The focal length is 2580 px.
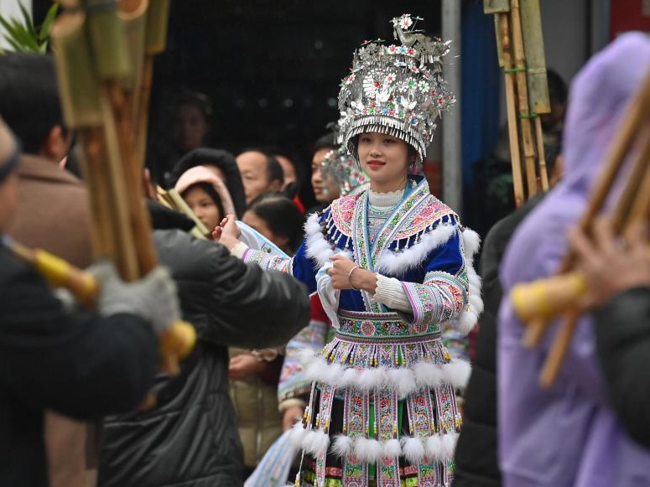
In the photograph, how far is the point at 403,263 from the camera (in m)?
9.67

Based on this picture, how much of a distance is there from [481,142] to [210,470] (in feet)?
32.9

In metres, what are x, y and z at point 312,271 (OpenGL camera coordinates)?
(-0.05, -0.11, -10.11)

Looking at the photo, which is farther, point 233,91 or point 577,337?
point 233,91

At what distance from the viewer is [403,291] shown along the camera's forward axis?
370 inches

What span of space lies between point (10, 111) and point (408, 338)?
4.03 m

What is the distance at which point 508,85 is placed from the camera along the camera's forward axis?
8.97 m

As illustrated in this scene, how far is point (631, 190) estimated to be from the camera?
14.3 ft

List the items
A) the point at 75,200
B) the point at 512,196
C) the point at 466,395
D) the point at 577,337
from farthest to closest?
the point at 512,196 → the point at 466,395 → the point at 75,200 → the point at 577,337

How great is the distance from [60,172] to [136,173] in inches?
33.2

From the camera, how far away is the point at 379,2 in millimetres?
19417

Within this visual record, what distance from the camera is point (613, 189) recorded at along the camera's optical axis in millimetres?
4531

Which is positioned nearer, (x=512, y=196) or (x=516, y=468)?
(x=516, y=468)

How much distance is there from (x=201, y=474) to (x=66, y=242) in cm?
170

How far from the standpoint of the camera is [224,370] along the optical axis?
7634mm

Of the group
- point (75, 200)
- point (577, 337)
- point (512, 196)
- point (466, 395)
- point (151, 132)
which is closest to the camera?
point (577, 337)

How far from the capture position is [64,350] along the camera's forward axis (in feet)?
15.9

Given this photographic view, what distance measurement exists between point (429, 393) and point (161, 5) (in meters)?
4.66

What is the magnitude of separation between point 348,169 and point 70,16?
8264mm

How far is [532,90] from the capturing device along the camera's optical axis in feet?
29.2

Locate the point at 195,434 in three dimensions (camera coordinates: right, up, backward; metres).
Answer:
(-0.37, -0.55, -7.39)

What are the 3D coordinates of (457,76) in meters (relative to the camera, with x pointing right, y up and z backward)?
(0.78, 0.98, -15.23)

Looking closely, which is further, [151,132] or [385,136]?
[151,132]
